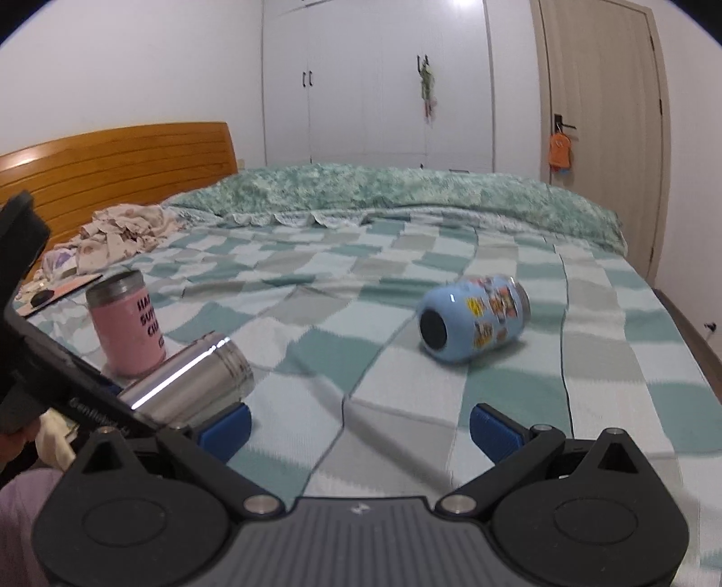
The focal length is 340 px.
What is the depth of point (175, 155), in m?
1.565
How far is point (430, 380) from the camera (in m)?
0.321
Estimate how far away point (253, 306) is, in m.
0.501
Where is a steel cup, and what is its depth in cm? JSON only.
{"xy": [189, 384], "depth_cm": 22.4}
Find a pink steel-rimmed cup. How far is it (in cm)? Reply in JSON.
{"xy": [126, 325], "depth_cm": 31.0}
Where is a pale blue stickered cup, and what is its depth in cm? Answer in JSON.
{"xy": [474, 318], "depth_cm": 31.7}
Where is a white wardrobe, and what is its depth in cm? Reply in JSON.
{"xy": [374, 81], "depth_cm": 183.9}
